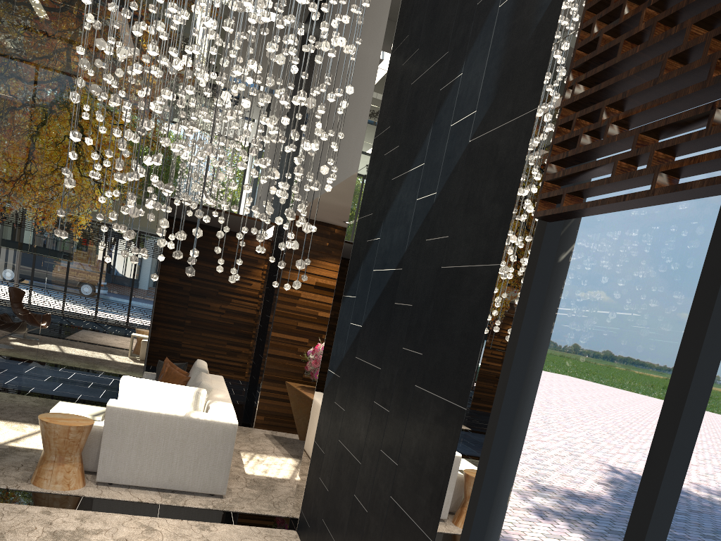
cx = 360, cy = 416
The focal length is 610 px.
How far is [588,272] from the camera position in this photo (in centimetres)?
175

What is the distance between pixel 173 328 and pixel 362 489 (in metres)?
9.22

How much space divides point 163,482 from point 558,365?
3.91 meters

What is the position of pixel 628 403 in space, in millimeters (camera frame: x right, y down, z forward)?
(668, -33, 1515)

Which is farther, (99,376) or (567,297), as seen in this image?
(99,376)

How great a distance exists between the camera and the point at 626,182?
1511 mm

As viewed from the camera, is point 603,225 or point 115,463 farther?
point 115,463

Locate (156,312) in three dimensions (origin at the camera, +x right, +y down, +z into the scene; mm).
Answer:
(-3856, -1967, 11484)

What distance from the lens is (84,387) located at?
8.49m

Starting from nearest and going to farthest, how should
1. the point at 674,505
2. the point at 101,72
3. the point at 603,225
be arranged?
the point at 674,505, the point at 603,225, the point at 101,72

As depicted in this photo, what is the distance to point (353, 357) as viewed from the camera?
398cm

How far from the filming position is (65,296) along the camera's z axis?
27.5 feet

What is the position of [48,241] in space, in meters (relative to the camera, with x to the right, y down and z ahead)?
(-3.79, -2.13, 7.38)

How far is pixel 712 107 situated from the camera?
1260 millimetres

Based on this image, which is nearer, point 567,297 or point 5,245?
point 567,297

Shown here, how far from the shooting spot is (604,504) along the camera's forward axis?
5.06ft

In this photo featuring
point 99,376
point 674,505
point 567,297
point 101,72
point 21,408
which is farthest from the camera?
point 99,376

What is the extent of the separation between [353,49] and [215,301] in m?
9.36

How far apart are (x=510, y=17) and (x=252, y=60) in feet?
3.66

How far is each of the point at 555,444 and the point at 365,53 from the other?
4449mm

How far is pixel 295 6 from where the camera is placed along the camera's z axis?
837 centimetres

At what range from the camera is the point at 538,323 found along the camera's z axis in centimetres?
195

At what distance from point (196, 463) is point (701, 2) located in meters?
4.42
